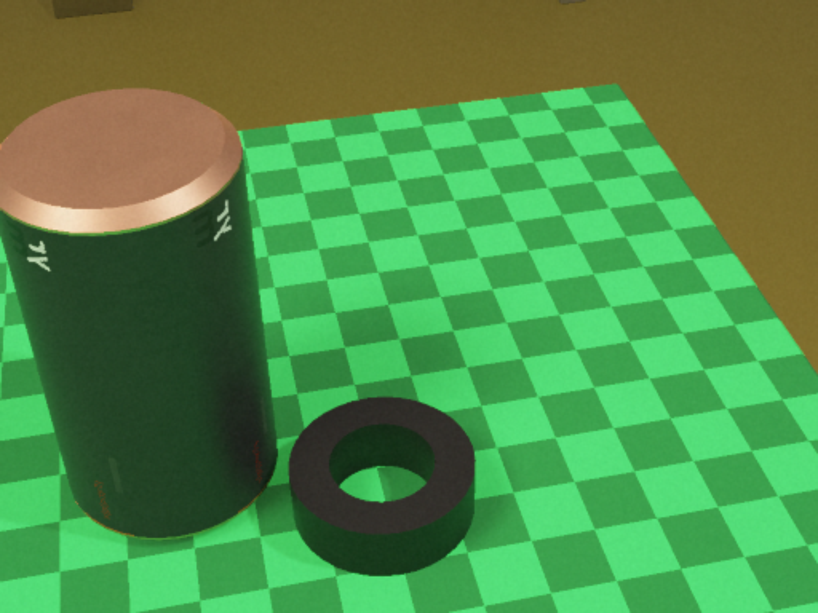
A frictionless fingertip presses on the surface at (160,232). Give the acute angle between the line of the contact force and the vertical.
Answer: around 89°
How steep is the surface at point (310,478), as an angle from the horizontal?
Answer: around 0°
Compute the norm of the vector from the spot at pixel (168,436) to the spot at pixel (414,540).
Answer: around 76 millimeters
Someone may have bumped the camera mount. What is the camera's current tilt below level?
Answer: around 40°
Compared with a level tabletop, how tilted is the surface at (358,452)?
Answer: around 90°
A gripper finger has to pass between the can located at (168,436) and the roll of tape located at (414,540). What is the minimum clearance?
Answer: around 8 millimeters
